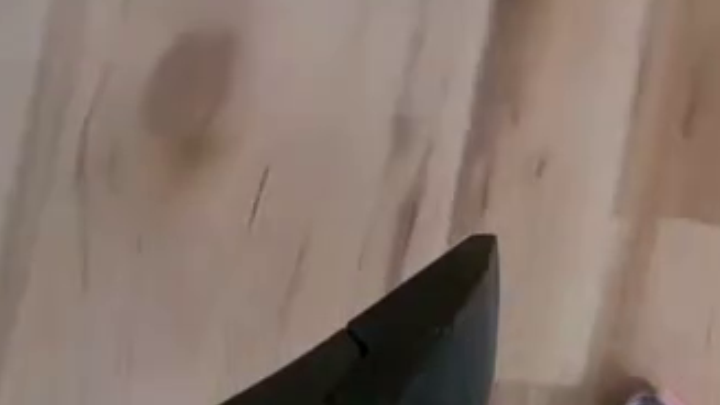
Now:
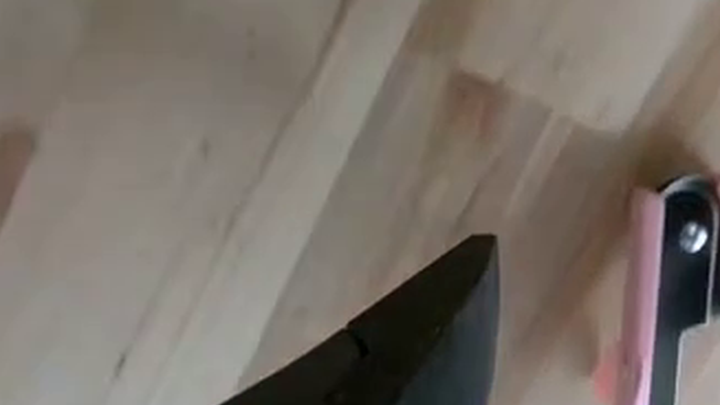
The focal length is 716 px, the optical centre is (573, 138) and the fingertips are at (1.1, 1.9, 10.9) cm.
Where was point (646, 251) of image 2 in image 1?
out of view
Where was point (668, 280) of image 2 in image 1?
out of view
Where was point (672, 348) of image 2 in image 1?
out of view
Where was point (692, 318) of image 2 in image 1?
out of view
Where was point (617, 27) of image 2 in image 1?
[555, 313]
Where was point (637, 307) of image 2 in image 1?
out of view
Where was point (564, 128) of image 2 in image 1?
[543, 392]
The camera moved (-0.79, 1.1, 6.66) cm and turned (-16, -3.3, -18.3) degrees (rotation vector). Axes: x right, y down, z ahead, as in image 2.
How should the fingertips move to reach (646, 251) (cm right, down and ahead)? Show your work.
Same point in image 1: out of view, so can't triangulate
Estimated depth ≈ 13.1 cm
Right of the camera = (x - centre x) * depth / focal length = (646 - 573) * 13.1 / 716 = 1.3 cm
Down from the camera = (y - centre y) * depth / focal length = (251 - 138) * 13.1 / 716 = 2.1 cm
From the fingertips = (right, down, depth) - fingertips = (1.3, 2.1, 13.1) - (1.1, 1.9, 10.9) = (0.2, 0.2, 2.2) cm
Between the fingers? no
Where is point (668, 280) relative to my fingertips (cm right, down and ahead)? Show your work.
Same point in image 1: out of view, so can't triangulate
Estimated depth ≈ 13.1 cm
Right of the camera = (x - centre x) * depth / focal length = (668 - 573) * 13.1 / 716 = 1.7 cm
Down from the camera = (y - centre y) * depth / focal length = (280 - 138) * 13.1 / 716 = 2.6 cm
From the fingertips = (right, down, depth) - fingertips = (1.7, 2.6, 13.1) - (1.1, 1.9, 10.9) = (0.6, 0.7, 2.2) cm
Between the fingers? no
